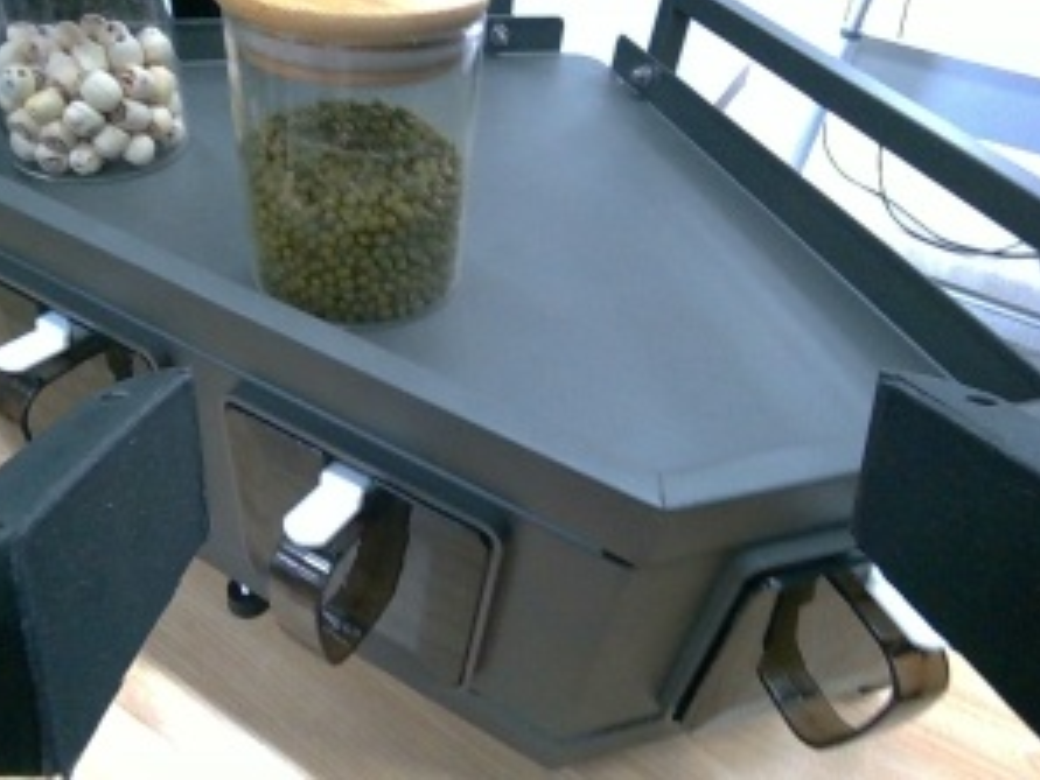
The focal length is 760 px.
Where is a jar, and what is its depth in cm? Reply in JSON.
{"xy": [351, 19], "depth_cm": 16.0}
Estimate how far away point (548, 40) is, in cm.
39.6
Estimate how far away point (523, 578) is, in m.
0.19
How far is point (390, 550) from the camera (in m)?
0.20
